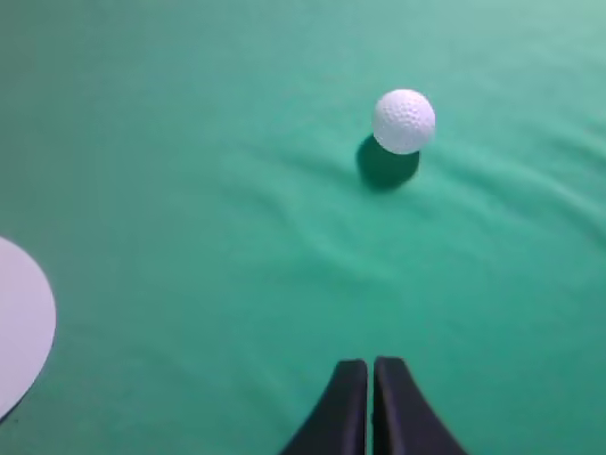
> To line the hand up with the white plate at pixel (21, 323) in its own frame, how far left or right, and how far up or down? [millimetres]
left 184, down 67
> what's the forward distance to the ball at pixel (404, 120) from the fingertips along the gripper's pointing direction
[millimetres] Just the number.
239
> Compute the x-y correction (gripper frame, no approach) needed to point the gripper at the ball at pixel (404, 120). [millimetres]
right 20, up 28
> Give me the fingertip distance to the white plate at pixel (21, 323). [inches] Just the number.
10
